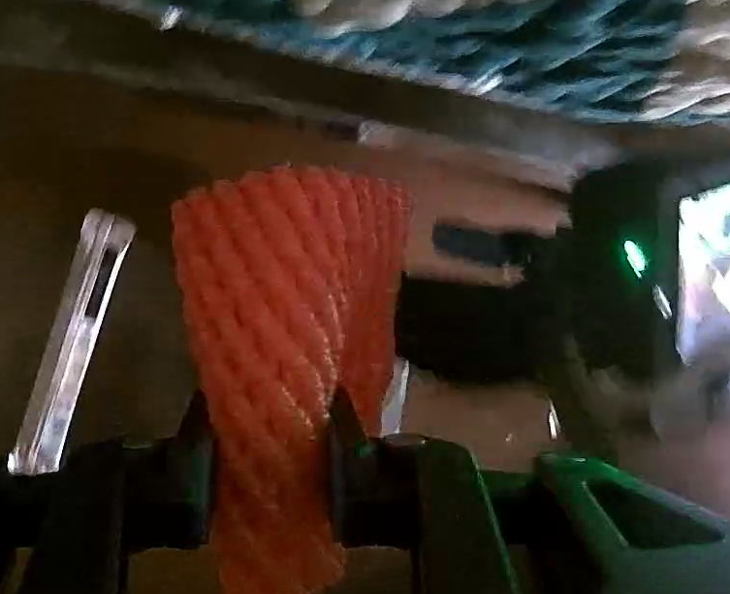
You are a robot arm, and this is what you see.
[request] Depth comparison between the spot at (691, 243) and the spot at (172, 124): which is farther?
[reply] The spot at (172, 124).
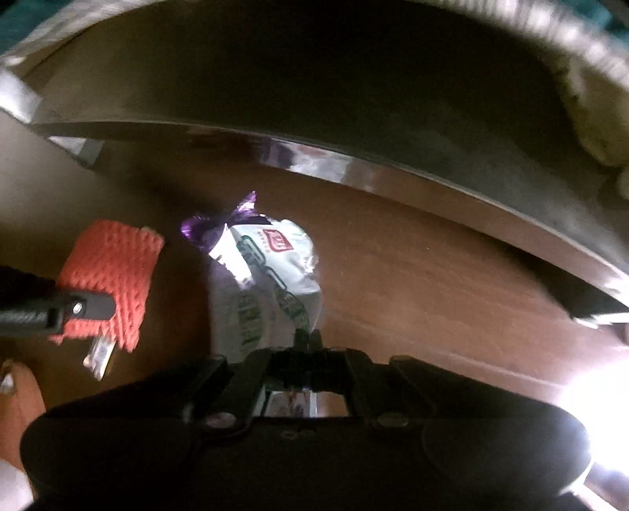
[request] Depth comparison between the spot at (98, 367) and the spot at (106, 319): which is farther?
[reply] The spot at (98, 367).
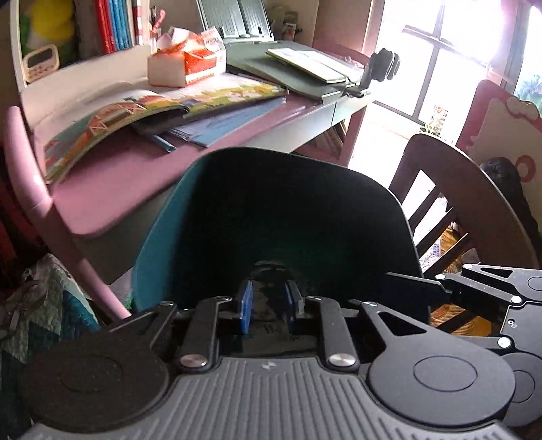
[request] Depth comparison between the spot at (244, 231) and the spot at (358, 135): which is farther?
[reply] The spot at (358, 135).
